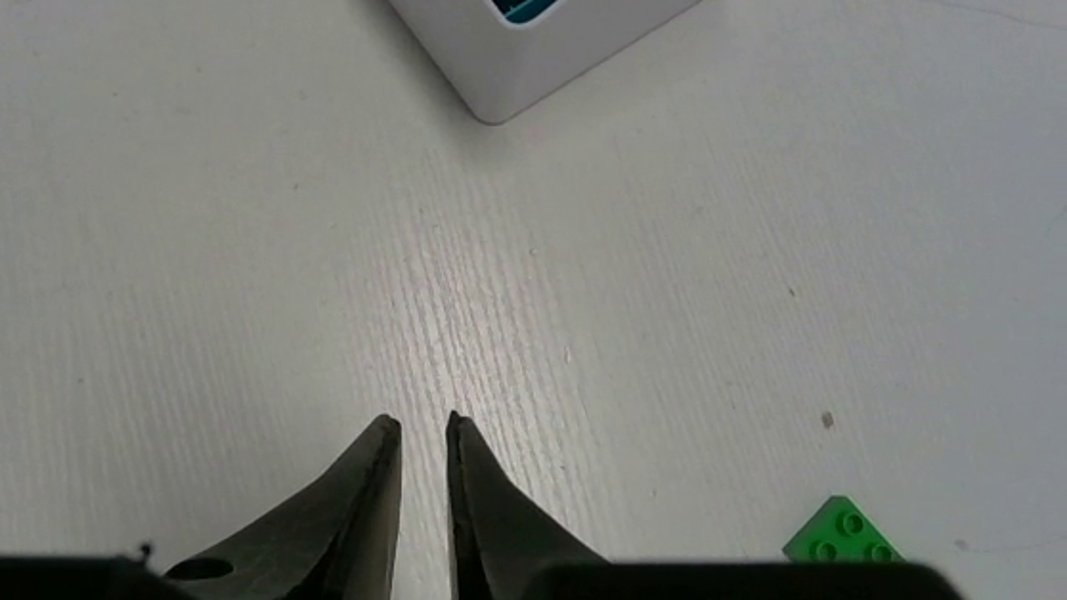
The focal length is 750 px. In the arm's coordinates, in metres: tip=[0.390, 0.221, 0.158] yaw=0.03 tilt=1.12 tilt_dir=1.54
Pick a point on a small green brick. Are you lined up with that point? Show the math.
Small green brick: pixel (840, 532)
Where the gripper would land if lowered straight down: (390, 477)
Gap right in the image ≈ 0.175 m
Gap up in the image ≈ -0.020 m
Image right, in the arm's axes = (cos(yaw), sin(yaw)) = (cos(0.03), sin(0.03)) = (1.000, 0.030)
Image up, in the arm's axes = (-sin(yaw), cos(yaw)) = (-0.030, 1.000)
Move = gap right * image right + gap up * image up = 0.175 * (1.000, 0.030) + (-0.020) * (-0.030, 1.000) = (0.176, -0.015) m
Goal = tip + move = (0.390, 0.221) + (0.176, -0.015) = (0.566, 0.206) m
Distance to move = sqrt(0.176^2 + (-0.015)^2) = 0.177 m
Lined up (within 0.02 m)? 0.177 >= 0.02, so no
